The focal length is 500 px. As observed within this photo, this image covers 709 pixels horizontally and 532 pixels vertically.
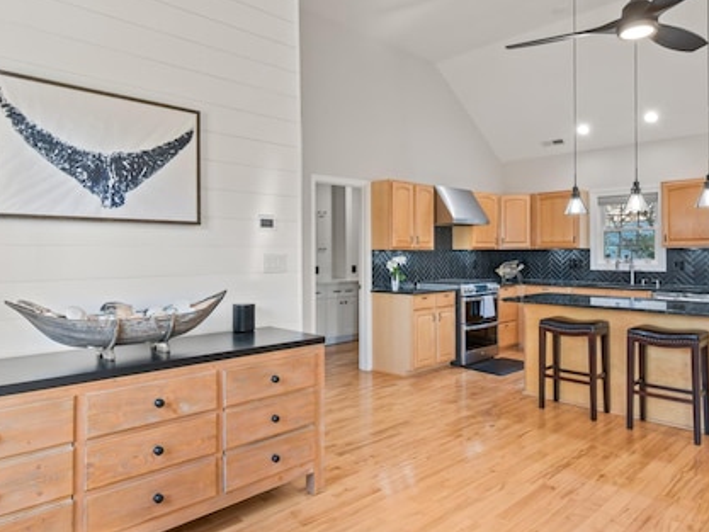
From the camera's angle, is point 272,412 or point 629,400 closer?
point 272,412

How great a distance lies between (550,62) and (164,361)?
5.55m

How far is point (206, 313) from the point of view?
254 centimetres

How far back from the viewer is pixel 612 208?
676 centimetres

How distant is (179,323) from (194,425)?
479mm

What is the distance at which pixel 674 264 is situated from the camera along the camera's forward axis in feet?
20.2

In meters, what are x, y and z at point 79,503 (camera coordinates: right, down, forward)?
(-1.10, 0.95, 2.09)

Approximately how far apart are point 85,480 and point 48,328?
632 mm

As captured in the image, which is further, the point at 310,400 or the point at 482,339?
the point at 482,339

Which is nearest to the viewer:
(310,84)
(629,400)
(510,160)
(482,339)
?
(629,400)

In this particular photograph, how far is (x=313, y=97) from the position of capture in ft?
17.5

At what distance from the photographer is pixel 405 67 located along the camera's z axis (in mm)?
6286

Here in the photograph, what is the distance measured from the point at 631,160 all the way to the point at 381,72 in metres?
3.53

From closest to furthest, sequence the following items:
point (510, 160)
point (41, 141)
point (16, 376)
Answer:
point (16, 376)
point (41, 141)
point (510, 160)

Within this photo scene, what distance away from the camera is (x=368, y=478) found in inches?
120

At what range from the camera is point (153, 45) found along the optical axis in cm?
283

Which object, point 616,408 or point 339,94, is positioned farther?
point 339,94

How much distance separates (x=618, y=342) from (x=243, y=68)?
12.0 feet

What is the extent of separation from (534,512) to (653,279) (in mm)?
4944

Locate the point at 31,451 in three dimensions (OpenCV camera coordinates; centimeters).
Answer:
(-121, 70, 198)

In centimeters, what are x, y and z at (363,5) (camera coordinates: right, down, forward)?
(10, -264, 503)

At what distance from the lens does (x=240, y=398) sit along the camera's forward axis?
2520 mm

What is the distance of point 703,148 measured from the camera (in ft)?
19.0
